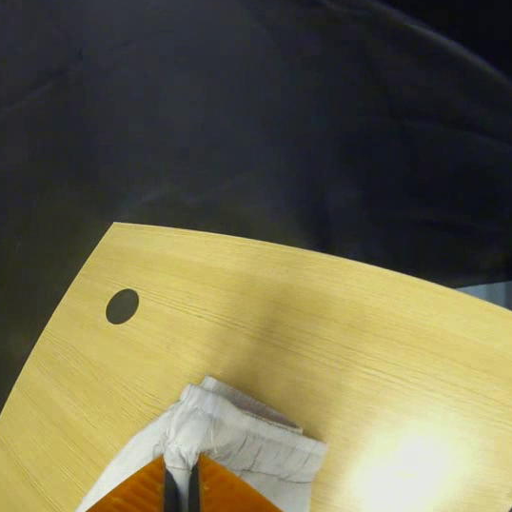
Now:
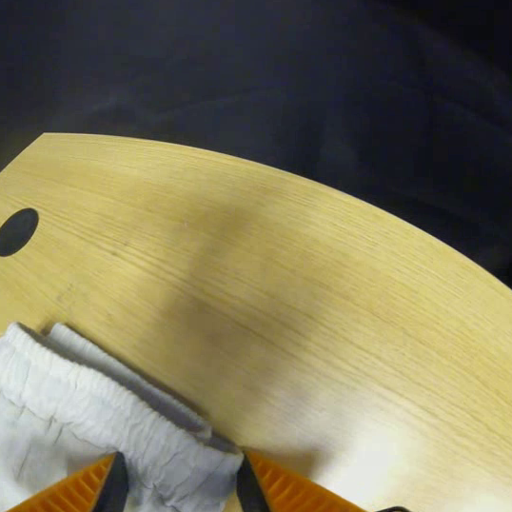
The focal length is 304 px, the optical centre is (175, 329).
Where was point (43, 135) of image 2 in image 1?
[114, 225]
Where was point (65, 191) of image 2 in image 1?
[151, 275]
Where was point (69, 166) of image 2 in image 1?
[150, 255]
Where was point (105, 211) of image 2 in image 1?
[189, 290]
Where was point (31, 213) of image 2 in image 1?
[131, 292]
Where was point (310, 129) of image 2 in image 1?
[316, 187]
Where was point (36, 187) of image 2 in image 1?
[127, 272]
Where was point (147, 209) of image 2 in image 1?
[218, 287]
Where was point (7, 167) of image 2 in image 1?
[93, 254]
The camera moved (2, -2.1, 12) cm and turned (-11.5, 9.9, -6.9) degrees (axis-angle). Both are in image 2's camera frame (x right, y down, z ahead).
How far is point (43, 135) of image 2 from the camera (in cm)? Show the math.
In image 1: (114, 225)
Lens distortion: too large to triangulate
Estimated depth: about 28.3 cm
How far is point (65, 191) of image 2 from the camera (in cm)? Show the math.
In image 1: (151, 275)
Lens distortion: too large to triangulate
Estimated depth: about 22.9 cm
